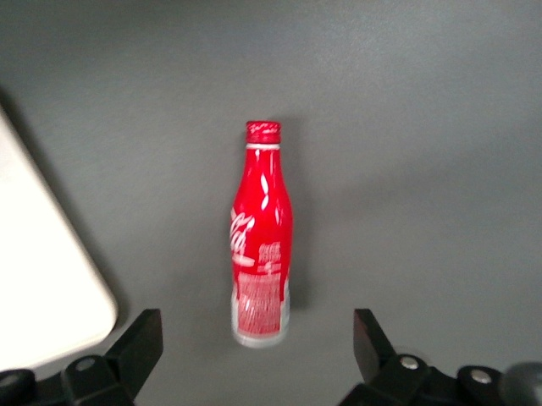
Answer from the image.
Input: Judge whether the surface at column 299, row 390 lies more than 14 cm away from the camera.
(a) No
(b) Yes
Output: (b) Yes
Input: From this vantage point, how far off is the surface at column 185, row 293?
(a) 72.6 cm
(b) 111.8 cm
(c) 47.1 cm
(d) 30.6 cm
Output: (d) 30.6 cm
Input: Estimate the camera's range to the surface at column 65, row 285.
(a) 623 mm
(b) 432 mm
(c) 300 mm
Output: (c) 300 mm
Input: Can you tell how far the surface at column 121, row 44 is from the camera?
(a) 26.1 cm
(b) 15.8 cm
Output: (a) 26.1 cm
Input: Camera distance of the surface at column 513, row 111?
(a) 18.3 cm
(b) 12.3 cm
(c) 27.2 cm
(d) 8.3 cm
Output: (c) 27.2 cm
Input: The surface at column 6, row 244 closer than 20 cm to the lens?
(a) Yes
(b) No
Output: (b) No
